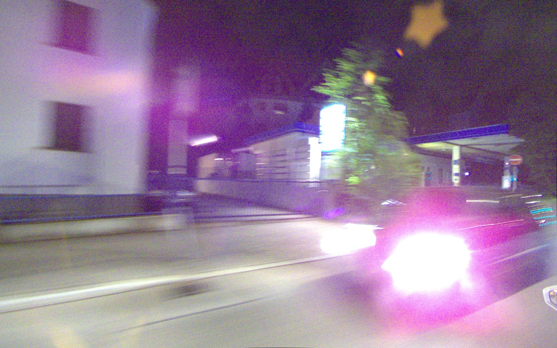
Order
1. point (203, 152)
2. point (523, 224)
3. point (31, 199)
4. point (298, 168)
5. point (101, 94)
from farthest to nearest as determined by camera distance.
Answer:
point (203, 152) > point (298, 168) > point (101, 94) > point (31, 199) > point (523, 224)

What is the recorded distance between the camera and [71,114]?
30.0 ft

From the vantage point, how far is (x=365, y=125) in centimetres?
1019

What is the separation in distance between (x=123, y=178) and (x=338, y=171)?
7.80 meters

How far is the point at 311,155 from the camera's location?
1269 centimetres

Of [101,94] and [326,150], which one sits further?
[326,150]

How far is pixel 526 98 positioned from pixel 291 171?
1949cm

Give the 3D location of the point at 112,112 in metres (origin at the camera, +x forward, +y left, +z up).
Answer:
(9.46, 5.55, 2.03)

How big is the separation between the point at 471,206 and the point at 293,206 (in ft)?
25.6

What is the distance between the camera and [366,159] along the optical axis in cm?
1047

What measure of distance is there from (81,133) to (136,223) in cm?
400

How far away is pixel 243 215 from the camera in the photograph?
9490 millimetres

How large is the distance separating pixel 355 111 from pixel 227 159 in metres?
16.7

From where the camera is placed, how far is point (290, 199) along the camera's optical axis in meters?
13.1

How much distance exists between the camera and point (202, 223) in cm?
840

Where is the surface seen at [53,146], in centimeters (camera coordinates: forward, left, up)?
(866, 689, 88)

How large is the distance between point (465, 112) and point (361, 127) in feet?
156

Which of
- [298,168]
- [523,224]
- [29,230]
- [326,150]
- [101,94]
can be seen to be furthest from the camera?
[298,168]

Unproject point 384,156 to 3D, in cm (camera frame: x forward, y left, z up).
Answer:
(1012, -368, 68)

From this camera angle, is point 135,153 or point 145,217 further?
point 135,153

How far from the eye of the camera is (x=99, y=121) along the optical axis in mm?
9300

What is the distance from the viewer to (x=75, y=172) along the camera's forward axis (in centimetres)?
893

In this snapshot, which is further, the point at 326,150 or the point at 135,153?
the point at 326,150
